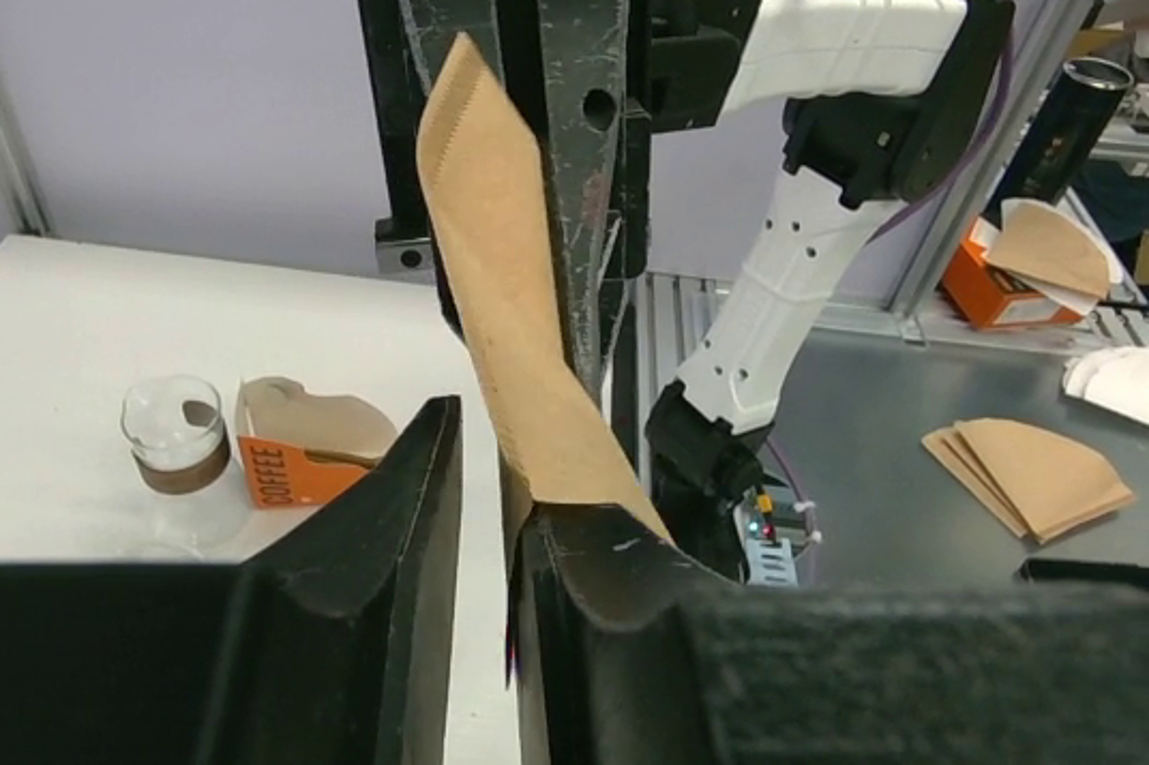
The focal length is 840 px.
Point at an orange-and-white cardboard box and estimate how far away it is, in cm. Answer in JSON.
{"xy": [1036, 271], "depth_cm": 88.7}
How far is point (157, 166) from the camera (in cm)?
95.1
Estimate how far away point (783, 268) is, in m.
0.55
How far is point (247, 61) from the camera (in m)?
0.85
